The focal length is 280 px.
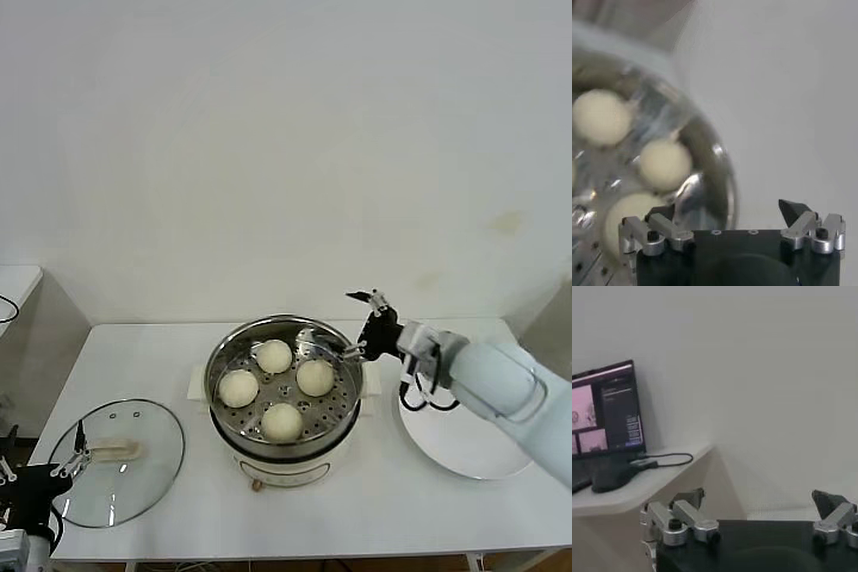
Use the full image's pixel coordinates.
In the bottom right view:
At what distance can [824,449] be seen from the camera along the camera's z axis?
2.109ft

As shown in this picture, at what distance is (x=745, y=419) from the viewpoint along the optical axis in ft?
2.321

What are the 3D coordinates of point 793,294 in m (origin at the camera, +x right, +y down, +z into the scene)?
(0.182, -0.308, 0.618)

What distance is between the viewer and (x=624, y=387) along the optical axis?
0.795m

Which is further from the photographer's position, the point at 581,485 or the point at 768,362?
the point at 768,362

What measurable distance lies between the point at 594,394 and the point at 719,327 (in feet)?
1.348

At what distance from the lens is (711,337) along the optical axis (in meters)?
0.710

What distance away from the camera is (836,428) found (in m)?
0.626

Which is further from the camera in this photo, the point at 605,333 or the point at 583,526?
the point at 583,526

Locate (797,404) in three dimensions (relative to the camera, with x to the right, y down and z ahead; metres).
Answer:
(0.199, -0.058, 0.653)

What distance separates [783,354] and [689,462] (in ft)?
1.091

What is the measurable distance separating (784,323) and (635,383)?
42.5cm

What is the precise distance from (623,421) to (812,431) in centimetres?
50.8

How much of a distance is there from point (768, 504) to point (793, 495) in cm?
7.1

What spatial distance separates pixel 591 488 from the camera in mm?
569

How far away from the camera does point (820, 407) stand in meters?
0.632

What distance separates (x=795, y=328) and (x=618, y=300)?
0.496 meters

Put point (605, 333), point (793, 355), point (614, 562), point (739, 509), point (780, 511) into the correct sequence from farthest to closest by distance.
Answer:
point (614, 562)
point (605, 333)
point (739, 509)
point (780, 511)
point (793, 355)

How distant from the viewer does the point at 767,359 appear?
663 mm

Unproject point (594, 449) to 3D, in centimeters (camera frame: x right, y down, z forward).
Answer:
(-34.5, 6.0, 84.9)

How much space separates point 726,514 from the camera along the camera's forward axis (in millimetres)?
769

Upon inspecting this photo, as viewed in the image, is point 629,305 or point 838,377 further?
point 629,305

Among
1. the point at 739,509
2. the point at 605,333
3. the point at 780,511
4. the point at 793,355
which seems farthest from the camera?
the point at 605,333
